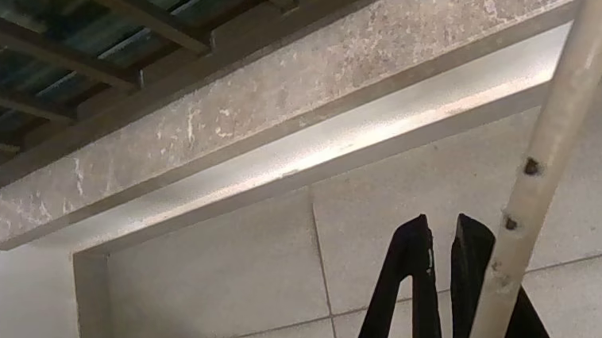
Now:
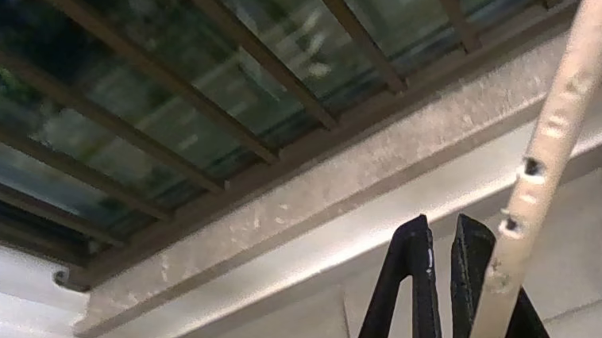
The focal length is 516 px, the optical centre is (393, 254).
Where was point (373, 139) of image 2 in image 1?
[348, 21]
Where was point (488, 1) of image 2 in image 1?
out of view
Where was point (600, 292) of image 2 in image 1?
out of view
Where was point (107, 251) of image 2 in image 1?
out of view
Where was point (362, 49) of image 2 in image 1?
out of view
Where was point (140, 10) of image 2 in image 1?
out of view
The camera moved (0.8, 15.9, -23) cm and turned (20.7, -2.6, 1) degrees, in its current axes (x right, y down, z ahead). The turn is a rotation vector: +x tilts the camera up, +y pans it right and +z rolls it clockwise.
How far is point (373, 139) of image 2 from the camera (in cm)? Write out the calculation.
In image 1: (348, 21)
Lens distortion: small
With the camera's turn undone = (348, 21) rotated by (-20.7, 2.6, -1) degrees = (372, 222)
Shift in y = 222 - 139 = 83 px
Pixels from centre = 222 - 254 = -32 px
Depth = (focal length × move down - pixels from centre × move ahead) / shift = (516 × 15.9 - (-32) × (-23)) / 83 = (8204.4 - 736) / 83 = 7468.4 / 83 = 90.0 cm
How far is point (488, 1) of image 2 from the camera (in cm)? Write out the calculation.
In image 1: out of view, so can't triangulate
Depth by eye ≈ 75.4 cm
